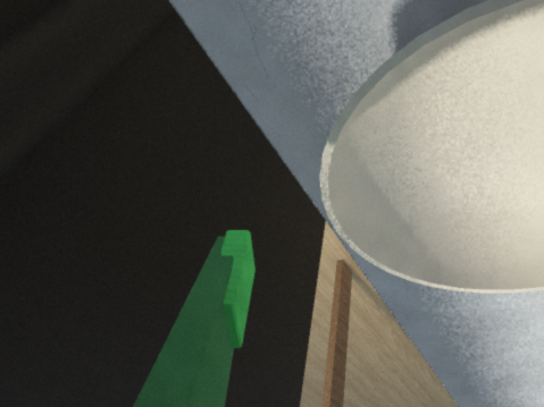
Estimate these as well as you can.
Please compute the straight-line distance between the bowl at (505,144) and the point at (326,229).

1431 mm

depth from camera for the bowl at (505,144)

138 mm

Estimate depth: the point at (326,229).

1554 mm

What's the depth of the point at (290,176) in this frame?

840 mm

Let me check the distance from the point at (165,99) to the point at (103,339).

340 mm

Estimate the distance that separates the point at (290,176) and the point at (369,286).

1189 mm

